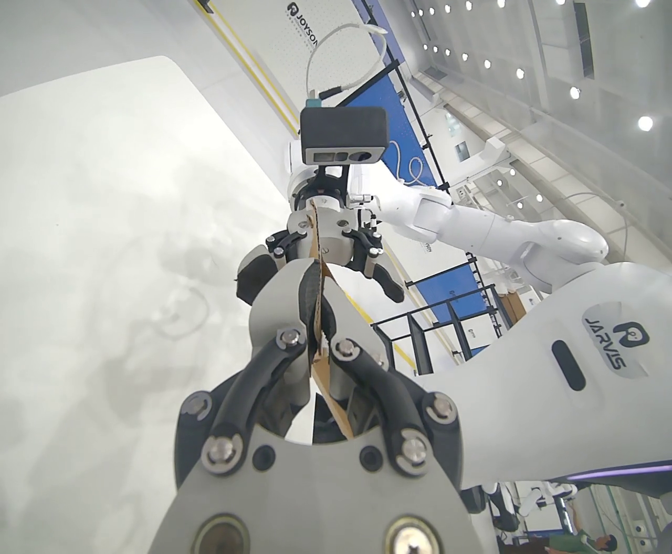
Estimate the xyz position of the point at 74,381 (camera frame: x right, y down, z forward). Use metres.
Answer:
(-0.219, 0.089, 0.208)

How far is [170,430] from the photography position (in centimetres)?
26.0

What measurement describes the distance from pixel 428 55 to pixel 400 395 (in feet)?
24.176

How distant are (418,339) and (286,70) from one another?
9.253 ft

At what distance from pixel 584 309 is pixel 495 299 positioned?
1783mm

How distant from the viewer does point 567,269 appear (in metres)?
0.427

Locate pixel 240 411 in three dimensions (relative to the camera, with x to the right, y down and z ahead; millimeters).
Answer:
(-22, 35, 67)

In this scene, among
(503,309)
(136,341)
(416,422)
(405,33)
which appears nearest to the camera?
(416,422)

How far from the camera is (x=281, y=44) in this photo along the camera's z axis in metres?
2.239

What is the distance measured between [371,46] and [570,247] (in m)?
2.729

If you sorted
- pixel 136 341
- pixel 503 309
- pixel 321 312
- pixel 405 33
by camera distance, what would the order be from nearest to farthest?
pixel 321 312 → pixel 136 341 → pixel 503 309 → pixel 405 33

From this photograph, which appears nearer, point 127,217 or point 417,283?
point 127,217

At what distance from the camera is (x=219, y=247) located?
0.419m

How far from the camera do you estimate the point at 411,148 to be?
2723 millimetres

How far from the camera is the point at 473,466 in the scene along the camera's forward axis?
0.406 metres

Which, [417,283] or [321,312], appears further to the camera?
[417,283]

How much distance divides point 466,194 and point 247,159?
18.967ft

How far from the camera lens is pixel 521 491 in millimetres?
3643

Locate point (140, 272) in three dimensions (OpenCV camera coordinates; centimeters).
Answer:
(-21.6, -1.1, 29.5)

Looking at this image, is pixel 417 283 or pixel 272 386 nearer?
pixel 272 386

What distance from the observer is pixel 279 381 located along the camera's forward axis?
3.23 inches

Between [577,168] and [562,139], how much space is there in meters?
0.540

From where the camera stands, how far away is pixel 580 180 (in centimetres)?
363.4
